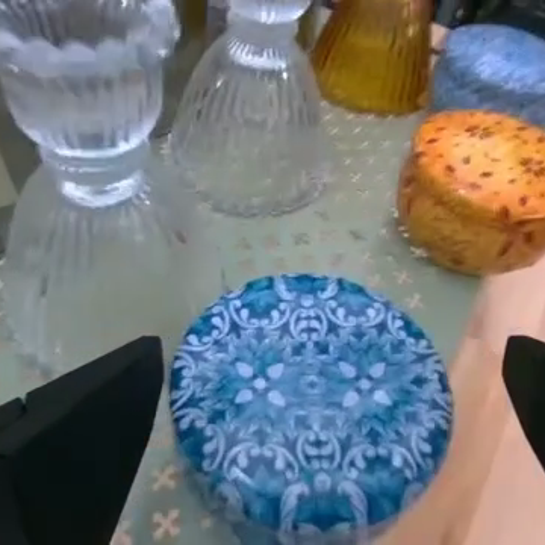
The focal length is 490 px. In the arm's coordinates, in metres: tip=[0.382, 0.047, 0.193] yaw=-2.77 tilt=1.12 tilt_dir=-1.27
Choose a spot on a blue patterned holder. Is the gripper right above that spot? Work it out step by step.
Blue patterned holder: at (314, 415)
Spot straight below the gripper: (329, 384)
Error right in the image ≈ -0.004 m
Error up in the image ≈ -0.008 m
Image right, in the arm's axes = (cos(yaw), sin(yaw)) = (cos(-2.77), sin(-2.77)) = (-0.932, -0.363)
Image up, in the arm's axes = (-sin(yaw), cos(yaw)) = (0.363, -0.932)
Move = error right × image right + error up × image up = -0.004 × (-0.932, -0.363) + (-0.008) × (0.363, -0.932) = (0.001, 0.009) m
Target = tip + move = (0.382, 0.047) + (0.001, 0.009) = (0.383, 0.056) m
Distance to move = √(0.001² + 0.009²) = 0.009 m
Lined up (within 0.02 m)? 0.009 < 0.02, so yes
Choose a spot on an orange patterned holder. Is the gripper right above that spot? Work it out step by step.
Orange patterned holder: at (492, 191)
Spot straight below the gripper: (329, 384)
Error right in the image ≈ 0.058 m
Error up in the image ≈ 0.072 m
Image right, in the arm's axes = (cos(yaw), sin(yaw)) = (cos(-2.77), sin(-2.77)) = (-0.932, -0.363)
Image up, in the arm's axes = (-sin(yaw), cos(yaw)) = (0.363, -0.932)
Move = error right × image right + error up × image up = 0.058 × (-0.932, -0.363) + 0.072 × (0.363, -0.932) = (-0.028, -0.088) m
Target = tip + move = (0.382, 0.047) + (-0.028, -0.088) = (0.354, -0.041) m
Distance to move = √((-0.028)² + (-0.088)²) = 0.092 m
Lined up (within 0.02 m)? 0.092 ≥ 0.02, so no
